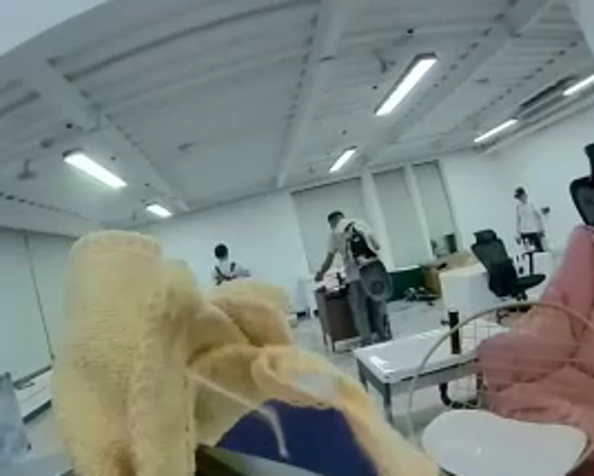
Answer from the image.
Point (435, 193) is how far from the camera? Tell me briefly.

The camera is separated from point (435, 193) by 648.3 cm.

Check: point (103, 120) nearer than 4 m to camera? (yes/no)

yes

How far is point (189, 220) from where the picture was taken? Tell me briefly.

From the viewpoint of this photo, point (189, 220) is 579.7 cm away.

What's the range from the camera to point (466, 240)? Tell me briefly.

Seen from the camera, point (466, 240) lies at a depth of 627.8 cm.

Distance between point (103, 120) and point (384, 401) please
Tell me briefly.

The straight-line distance between point (103, 120) and point (384, 401) is 288.0 cm.

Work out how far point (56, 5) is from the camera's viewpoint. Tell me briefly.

The distance between the lens and point (56, 5) is 120.6 cm.

